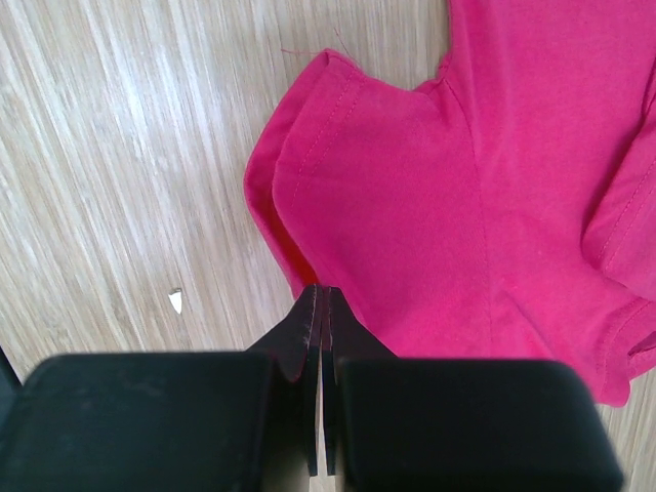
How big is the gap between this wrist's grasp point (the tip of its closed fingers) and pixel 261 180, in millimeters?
76

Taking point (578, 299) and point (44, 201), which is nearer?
point (44, 201)

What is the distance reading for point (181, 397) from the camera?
0.033 m

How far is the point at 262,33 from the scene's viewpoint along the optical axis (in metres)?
0.179

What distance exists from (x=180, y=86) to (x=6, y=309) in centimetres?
14.6

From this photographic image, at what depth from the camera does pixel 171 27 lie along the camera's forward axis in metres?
0.172

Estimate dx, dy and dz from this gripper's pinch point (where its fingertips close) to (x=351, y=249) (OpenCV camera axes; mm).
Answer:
(15, -16, 71)

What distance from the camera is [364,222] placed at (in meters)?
0.216

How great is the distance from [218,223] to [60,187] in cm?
7.4

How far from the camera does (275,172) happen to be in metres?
0.194

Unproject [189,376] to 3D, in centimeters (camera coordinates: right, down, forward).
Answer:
(-1.2, 1.1, 3.4)

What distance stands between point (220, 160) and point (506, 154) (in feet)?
0.499

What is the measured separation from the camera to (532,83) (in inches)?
8.13

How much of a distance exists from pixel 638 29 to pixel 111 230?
28.8cm

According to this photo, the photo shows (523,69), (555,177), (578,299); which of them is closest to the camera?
(523,69)

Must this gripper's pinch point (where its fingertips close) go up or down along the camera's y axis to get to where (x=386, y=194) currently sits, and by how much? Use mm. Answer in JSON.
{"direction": "up", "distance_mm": 45}

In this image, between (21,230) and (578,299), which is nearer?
(21,230)

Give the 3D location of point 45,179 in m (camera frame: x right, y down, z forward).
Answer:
(-0.133, -0.031, 0.186)

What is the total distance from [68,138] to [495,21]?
208 mm

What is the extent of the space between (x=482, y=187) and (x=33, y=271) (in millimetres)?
240

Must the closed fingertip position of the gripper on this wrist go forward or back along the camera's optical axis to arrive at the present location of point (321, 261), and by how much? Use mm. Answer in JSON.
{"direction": "forward", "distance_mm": 66}

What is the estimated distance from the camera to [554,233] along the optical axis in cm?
24.0

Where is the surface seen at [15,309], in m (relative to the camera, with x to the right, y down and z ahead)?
(-0.163, 0.033, 0.206)

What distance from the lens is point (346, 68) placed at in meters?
0.181

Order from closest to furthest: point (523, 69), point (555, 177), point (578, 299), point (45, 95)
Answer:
point (45, 95) → point (523, 69) → point (555, 177) → point (578, 299)

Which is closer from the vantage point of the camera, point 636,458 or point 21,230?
point 21,230

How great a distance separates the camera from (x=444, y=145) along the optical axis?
0.667ft
